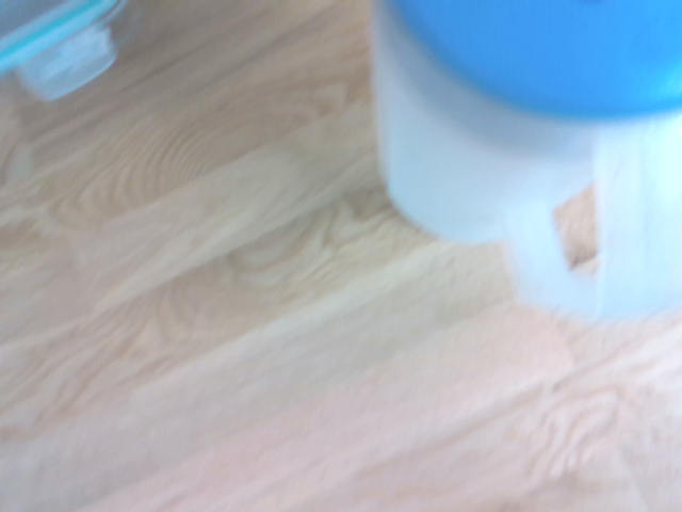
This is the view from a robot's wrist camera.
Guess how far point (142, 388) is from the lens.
15.5 in

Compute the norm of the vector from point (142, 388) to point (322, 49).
9.4 in

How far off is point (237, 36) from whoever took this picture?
16.5 in

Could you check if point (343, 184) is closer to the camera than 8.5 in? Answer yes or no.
no

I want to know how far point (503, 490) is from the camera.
14.8 in

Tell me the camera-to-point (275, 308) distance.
15.6 in

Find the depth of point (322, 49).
16.4 in

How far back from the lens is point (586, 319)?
15.2 in

